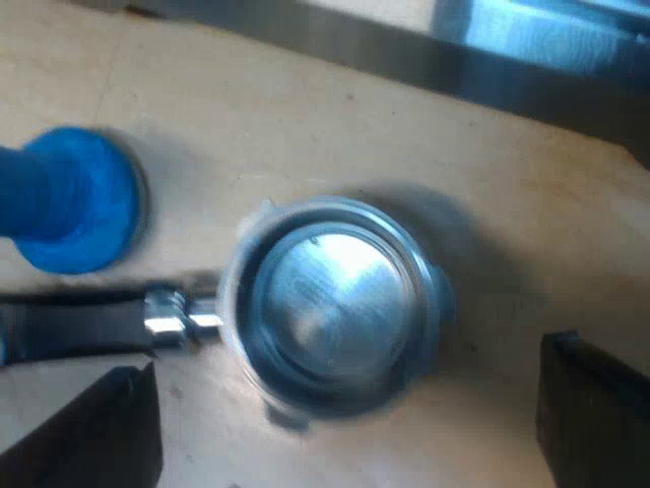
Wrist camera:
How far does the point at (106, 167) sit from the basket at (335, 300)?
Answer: I'd say 90 mm.
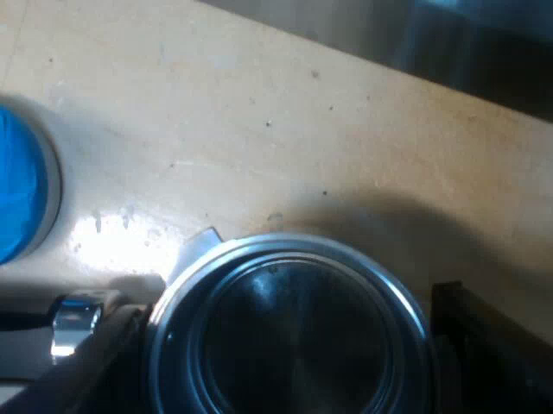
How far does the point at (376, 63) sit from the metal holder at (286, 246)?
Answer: I'd say 59 mm.
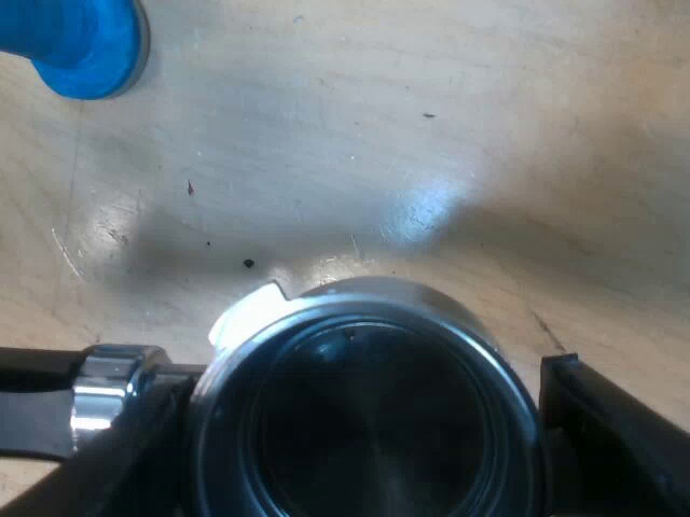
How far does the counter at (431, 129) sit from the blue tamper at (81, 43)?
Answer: I'd say 136 mm.
